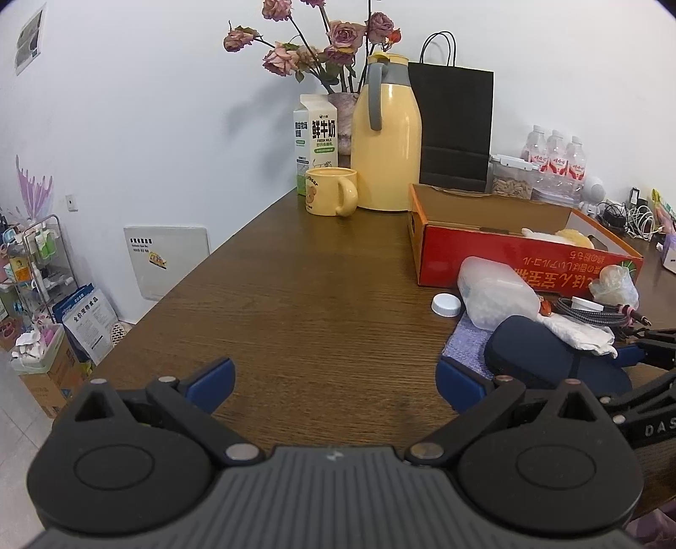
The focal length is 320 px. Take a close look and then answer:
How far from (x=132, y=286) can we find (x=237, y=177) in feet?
2.552

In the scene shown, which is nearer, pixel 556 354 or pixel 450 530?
pixel 450 530

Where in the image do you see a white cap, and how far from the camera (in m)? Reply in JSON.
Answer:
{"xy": [446, 304], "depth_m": 0.296}

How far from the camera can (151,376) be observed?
22.1 cm

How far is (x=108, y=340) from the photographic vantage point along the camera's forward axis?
1.197 meters

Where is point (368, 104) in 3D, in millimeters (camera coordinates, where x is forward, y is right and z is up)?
(506, 57, 323)

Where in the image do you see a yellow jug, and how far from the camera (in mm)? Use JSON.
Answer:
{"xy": [387, 139], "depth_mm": 528}

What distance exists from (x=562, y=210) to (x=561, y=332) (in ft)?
1.320

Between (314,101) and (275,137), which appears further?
(275,137)

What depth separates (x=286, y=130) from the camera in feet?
2.610

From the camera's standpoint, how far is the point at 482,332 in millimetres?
254

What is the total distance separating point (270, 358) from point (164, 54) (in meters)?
1.056

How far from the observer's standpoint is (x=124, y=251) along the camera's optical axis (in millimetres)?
1123

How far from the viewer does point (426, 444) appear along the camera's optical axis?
6.2cm

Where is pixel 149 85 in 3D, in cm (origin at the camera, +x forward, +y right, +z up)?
(76.9, -63.1, 66.5)

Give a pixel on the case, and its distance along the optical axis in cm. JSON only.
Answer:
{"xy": [545, 359], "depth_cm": 18.7}

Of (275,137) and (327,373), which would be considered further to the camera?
(275,137)

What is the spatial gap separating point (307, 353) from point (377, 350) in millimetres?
58

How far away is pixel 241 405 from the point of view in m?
0.204

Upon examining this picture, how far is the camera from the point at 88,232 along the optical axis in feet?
3.673
